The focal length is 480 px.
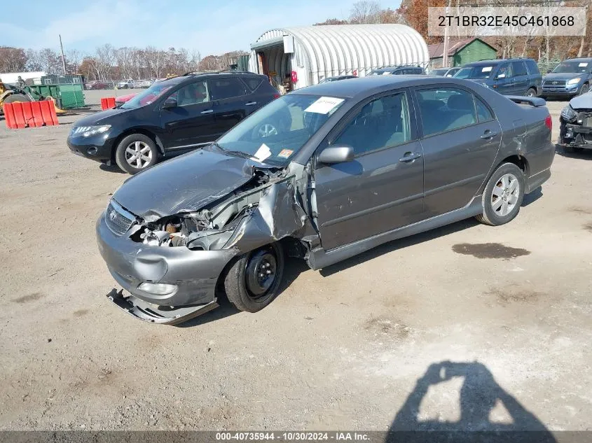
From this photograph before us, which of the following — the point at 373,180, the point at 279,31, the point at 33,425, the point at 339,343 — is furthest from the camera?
the point at 279,31

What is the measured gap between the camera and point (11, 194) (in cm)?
772

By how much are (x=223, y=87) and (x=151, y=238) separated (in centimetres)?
646

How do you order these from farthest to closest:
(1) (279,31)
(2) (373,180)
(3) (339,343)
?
(1) (279,31) → (2) (373,180) → (3) (339,343)

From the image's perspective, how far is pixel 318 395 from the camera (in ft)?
9.65

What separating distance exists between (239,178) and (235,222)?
0.42 metres

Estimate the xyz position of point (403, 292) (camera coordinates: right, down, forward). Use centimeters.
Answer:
(92, 61, 410)

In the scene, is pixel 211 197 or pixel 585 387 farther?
pixel 211 197

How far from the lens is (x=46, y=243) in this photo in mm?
5586

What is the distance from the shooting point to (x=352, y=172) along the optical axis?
4.04 metres

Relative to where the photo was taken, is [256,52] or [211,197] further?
[256,52]

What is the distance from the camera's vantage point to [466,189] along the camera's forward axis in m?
4.90

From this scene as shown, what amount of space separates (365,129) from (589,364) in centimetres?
245

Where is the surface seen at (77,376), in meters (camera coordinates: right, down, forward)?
(-1.49, 1.06, 3.26)

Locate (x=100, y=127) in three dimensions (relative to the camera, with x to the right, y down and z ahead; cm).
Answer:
(-349, -168, 853)

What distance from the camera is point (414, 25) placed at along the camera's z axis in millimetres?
57312

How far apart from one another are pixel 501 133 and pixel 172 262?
3.68 m

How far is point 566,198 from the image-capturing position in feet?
21.0

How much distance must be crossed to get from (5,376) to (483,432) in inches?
121

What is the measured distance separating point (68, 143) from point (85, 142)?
0.62 m

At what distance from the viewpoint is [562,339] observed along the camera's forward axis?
11.0 ft

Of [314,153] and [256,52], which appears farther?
[256,52]

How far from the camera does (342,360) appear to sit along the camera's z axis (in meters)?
3.27
